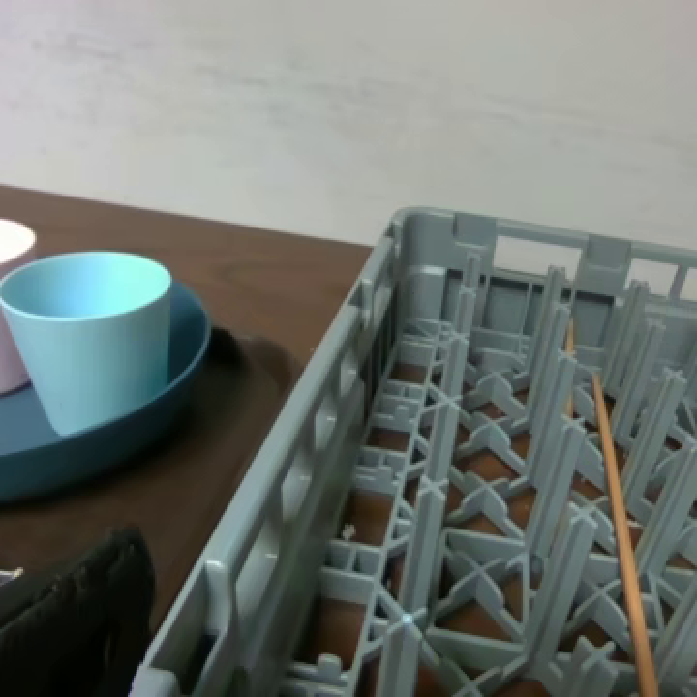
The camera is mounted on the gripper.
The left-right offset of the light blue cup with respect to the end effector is 160 millimetres left.
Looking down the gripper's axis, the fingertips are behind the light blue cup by 190 millimetres.
